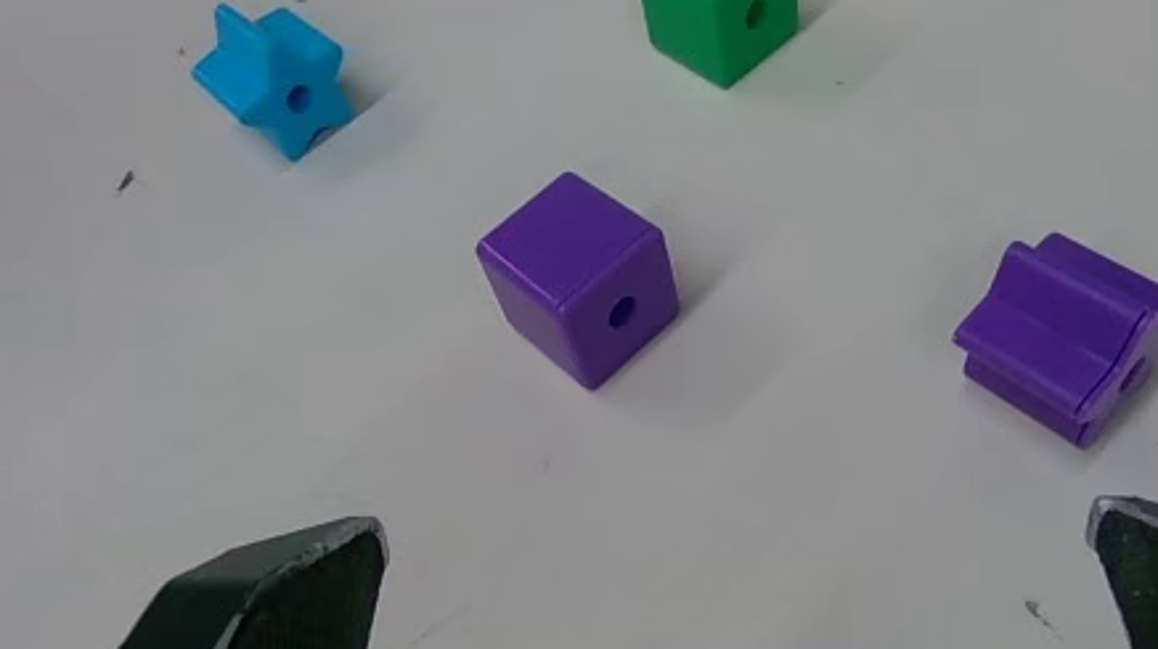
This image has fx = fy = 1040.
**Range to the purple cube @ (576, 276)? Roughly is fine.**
Estimated at 202mm.

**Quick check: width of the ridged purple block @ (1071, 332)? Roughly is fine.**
My estimate is 32mm.

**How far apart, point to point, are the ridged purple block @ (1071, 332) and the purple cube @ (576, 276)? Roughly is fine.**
Around 92mm, point to point.

